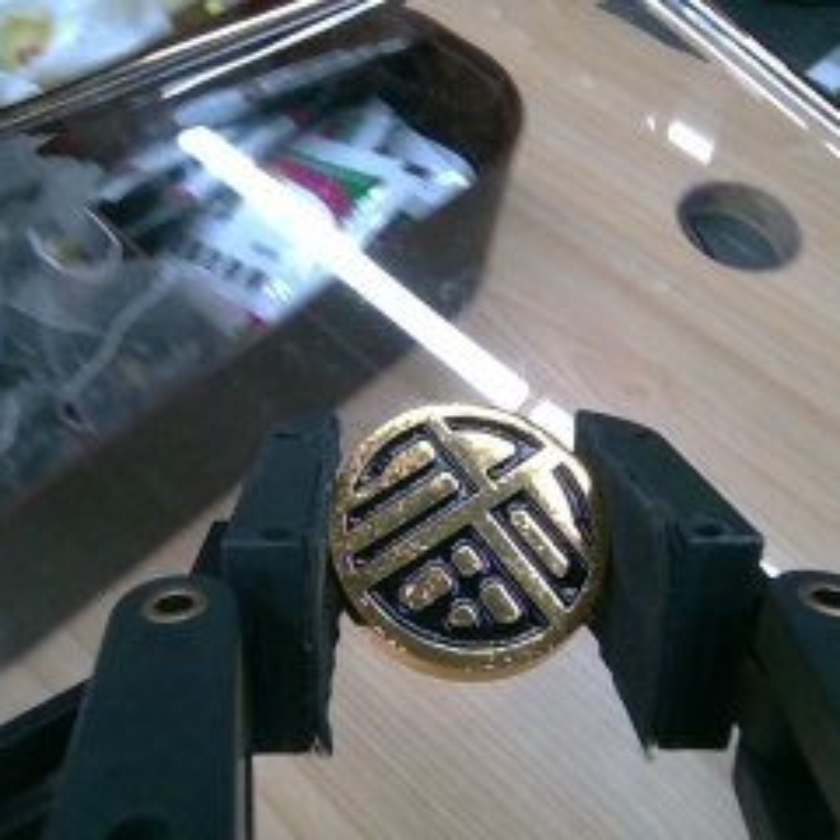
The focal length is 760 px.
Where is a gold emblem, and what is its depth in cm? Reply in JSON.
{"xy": [467, 530], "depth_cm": 8.7}
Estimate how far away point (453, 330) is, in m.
0.267
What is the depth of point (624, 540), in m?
0.083
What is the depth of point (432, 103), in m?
0.268
